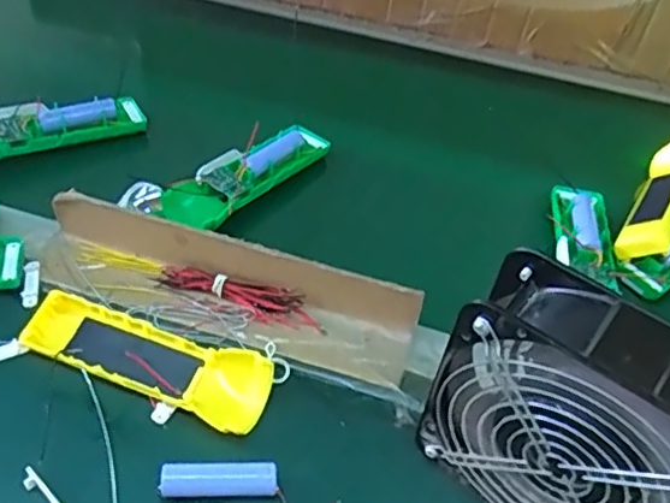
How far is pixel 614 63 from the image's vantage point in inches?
31.98

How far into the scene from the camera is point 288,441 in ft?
1.437

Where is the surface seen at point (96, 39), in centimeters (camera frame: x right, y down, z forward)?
(-33.9, -30.2, 100.0)

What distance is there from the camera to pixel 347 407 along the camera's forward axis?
46.6 centimetres

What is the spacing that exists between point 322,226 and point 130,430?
0.291m

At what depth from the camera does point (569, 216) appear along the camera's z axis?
0.612m

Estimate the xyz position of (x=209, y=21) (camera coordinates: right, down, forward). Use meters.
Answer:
(-0.155, -0.285, 0.874)

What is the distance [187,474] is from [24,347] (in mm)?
151

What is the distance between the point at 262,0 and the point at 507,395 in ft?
2.174

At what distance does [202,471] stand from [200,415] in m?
0.037

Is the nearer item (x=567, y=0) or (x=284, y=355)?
(x=284, y=355)

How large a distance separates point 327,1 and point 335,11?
0.015 meters

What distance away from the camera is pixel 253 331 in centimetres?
49.5

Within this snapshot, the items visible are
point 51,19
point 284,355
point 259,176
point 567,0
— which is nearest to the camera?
point 284,355

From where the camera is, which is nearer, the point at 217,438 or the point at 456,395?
the point at 456,395

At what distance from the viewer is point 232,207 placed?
1.868ft

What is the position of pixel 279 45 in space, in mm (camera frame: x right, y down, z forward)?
(-66, -247, 848)

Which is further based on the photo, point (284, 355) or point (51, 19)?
point (51, 19)

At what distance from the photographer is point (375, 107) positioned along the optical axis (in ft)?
2.524

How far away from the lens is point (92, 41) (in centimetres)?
100.6

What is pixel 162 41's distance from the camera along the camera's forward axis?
0.891 m

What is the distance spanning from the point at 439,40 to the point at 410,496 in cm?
57.8

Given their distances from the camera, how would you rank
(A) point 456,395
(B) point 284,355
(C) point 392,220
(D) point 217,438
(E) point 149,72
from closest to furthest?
(A) point 456,395 < (D) point 217,438 < (B) point 284,355 < (C) point 392,220 < (E) point 149,72
